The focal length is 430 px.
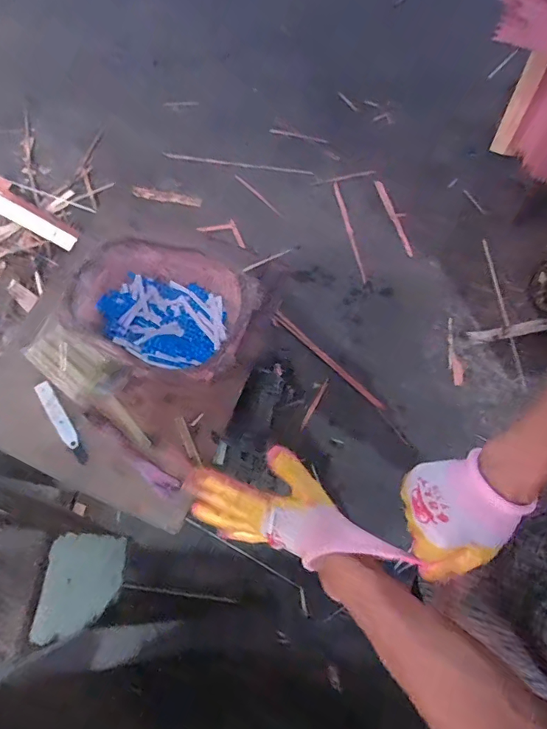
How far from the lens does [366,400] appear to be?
1.62m

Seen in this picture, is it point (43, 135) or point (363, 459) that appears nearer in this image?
point (363, 459)

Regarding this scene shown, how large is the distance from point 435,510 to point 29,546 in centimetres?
62.8

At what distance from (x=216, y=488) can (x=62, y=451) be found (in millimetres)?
334

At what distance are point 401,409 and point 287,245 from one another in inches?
37.94

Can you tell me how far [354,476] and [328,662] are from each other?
550 millimetres

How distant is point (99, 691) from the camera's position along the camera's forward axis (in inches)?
44.03

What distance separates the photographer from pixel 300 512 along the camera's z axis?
0.48 m

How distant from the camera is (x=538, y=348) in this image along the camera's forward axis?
173.9cm

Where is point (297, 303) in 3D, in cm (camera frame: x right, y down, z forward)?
(9.7, -24.7, 174.3)

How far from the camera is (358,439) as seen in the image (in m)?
1.52

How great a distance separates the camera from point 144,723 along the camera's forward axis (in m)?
1.11

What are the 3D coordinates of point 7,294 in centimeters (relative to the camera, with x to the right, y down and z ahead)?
(-103.2, -27.3, 166.8)

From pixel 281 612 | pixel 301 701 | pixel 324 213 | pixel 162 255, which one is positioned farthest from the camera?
pixel 324 213

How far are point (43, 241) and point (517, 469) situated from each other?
6.166 ft

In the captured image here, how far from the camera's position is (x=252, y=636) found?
129.8cm

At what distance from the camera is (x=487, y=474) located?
0.42 m

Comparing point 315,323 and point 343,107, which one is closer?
point 315,323

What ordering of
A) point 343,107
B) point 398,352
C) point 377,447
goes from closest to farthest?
1. point 377,447
2. point 398,352
3. point 343,107

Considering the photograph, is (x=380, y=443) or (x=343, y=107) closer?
(x=380, y=443)

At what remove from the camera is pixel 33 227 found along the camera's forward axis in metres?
1.80

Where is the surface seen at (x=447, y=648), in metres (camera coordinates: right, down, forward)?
(0.159, 0.259, 0.392)

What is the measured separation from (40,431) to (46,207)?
1545 millimetres
